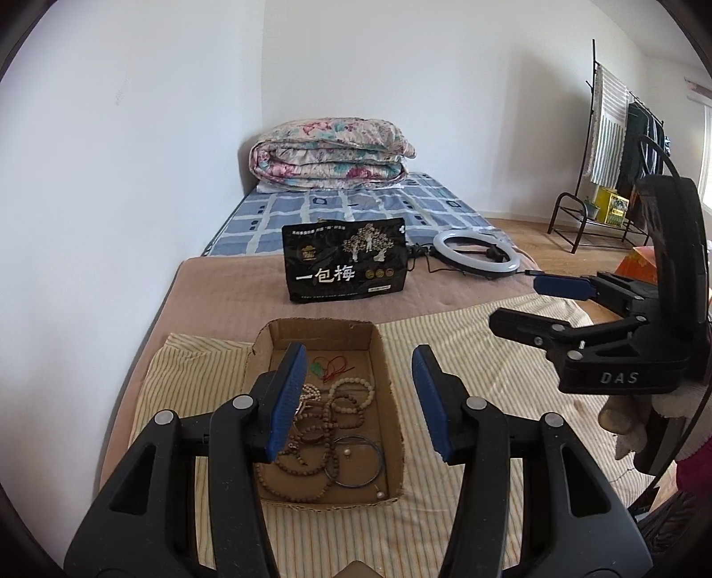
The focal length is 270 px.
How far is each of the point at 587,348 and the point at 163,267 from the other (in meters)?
0.685

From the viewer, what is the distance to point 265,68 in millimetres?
1165

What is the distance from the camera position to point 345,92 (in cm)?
132.8

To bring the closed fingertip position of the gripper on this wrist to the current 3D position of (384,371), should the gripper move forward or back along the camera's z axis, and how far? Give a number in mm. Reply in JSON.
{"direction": "forward", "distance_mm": 204}

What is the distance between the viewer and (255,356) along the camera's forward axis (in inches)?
13.53

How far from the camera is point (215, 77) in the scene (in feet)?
2.059

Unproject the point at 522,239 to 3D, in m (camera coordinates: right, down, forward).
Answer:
(1.137, -0.284, 1.635)

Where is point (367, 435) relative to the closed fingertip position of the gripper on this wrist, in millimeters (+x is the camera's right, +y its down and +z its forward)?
(13, 160, 175)

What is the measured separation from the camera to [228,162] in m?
0.902

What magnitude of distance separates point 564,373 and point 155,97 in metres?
0.725

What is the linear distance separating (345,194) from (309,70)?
874 millimetres

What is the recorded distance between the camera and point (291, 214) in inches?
36.82

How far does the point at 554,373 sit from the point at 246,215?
103.3 centimetres

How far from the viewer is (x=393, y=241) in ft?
1.715

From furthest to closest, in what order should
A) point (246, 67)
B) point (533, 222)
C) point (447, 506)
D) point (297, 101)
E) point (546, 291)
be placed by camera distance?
point (533, 222)
point (297, 101)
point (246, 67)
point (447, 506)
point (546, 291)

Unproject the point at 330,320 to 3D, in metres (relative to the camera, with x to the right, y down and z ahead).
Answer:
(-0.039, 0.058, 0.393)

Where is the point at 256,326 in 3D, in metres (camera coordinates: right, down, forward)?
(-0.178, 0.082, 0.461)

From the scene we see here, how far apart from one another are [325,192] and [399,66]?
972 millimetres

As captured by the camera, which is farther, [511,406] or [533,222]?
[533,222]

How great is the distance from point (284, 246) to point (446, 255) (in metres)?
0.387

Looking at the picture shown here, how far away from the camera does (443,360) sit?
41.4cm

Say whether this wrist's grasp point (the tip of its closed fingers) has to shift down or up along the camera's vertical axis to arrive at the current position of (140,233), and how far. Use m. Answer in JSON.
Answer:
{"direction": "up", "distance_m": 0.128}

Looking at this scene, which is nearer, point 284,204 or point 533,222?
point 284,204

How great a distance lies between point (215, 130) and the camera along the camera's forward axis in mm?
726

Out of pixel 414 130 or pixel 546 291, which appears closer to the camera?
pixel 546 291

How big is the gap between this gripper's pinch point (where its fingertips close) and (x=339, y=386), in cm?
26.1

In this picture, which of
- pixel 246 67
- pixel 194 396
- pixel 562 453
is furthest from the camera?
pixel 246 67
